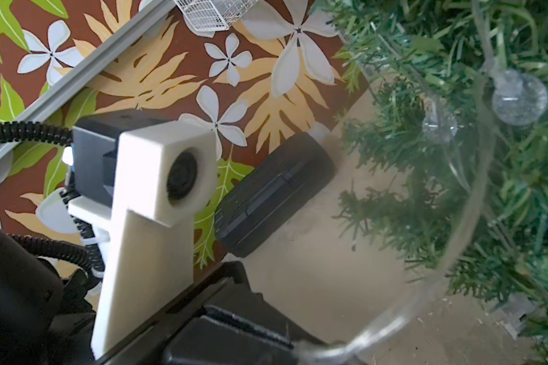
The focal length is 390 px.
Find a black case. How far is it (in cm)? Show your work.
Pixel: (293, 174)
Edges: (220, 241), (321, 147)
Size in the image = √((321 - 220)² + (241 - 147)²) = 138 px
Real size ≈ 23.8 cm
Distance = focal length × real size / size in the image = 390 × 23.8 / 138 = 67.3 cm
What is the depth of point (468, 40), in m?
0.157
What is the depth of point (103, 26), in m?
0.682
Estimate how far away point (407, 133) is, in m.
0.238
